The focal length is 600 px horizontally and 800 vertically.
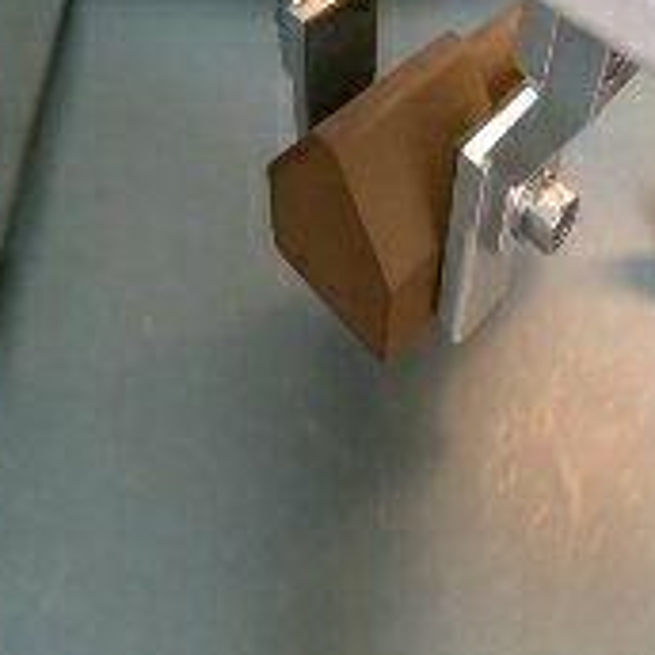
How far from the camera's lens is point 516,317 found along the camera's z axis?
17.5 centimetres

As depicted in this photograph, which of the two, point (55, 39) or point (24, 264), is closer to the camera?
point (24, 264)

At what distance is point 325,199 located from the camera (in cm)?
12.8

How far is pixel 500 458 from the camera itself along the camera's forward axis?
0.499 feet

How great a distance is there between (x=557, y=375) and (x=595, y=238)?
4.8cm

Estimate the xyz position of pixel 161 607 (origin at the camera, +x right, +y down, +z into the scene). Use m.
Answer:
(-0.037, 0.047, 0.134)

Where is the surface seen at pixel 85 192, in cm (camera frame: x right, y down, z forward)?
(-7.9, -3.3, 20.0)

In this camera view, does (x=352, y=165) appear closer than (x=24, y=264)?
Yes

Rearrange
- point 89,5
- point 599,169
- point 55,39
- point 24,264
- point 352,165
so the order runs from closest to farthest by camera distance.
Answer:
point 352,165 → point 24,264 → point 599,169 → point 55,39 → point 89,5

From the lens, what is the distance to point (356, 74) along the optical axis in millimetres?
148

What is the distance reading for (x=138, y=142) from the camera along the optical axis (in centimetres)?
21.3

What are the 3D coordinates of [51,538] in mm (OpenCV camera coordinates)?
(-65, 37, 142)

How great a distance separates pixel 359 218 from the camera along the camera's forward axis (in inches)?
4.76

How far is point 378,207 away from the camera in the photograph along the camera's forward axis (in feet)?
0.40

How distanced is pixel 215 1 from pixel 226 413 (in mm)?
157

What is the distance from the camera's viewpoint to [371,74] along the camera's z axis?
151 millimetres

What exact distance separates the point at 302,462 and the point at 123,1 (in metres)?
0.18

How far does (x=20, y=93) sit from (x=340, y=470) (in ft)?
0.48

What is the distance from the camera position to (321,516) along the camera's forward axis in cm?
14.5

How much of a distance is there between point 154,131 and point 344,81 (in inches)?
3.75

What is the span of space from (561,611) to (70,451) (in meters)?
0.12

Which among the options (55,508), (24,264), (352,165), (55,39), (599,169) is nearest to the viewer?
(352,165)
